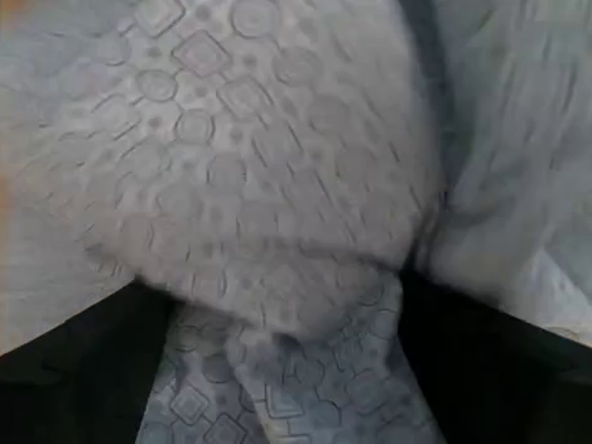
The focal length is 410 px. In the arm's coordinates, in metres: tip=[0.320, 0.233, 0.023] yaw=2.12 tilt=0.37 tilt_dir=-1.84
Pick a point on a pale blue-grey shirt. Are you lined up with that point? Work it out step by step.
Pale blue-grey shirt: at (261, 293)
Where the gripper would land: (279, 288)
Error right in the picture ≈ 0.000 m
Error up in the picture ≈ 0.004 m
Picture right, in the arm's axes = (cos(yaw), sin(yaw)) = (cos(2.12), sin(2.12)) = (-0.522, 0.853)
Picture up, in the arm's axes = (-sin(yaw), cos(yaw)) = (-0.853, -0.522)
Move = error right × picture right + error up × picture up = 0.000 × (-0.522, 0.853) + 0.004 × (-0.853, -0.522) = (-0.003, -0.002) m
Goal = tip + move = (0.320, 0.233) + (-0.003, -0.002) = (0.317, 0.231) m
Distance to move = √((-0.003)² + (-0.002)²) = 0.004 m
Lined up (within 0.02 m)? 0.004 < 0.02, so yes
